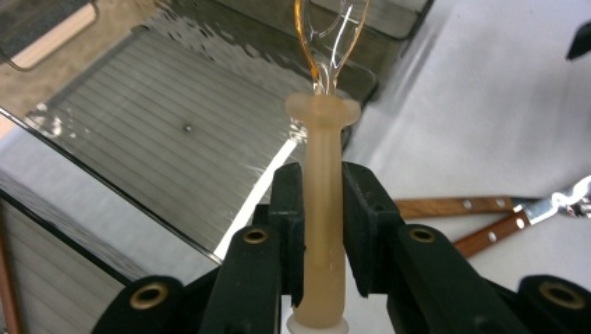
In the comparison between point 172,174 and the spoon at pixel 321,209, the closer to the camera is the spoon at pixel 321,209.
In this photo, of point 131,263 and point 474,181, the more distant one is point 474,181.
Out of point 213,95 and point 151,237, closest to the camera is point 151,237.
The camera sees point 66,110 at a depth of 271 millimetres.
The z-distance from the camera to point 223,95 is 285 millimetres.
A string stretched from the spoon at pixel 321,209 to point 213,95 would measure 228 millimetres.
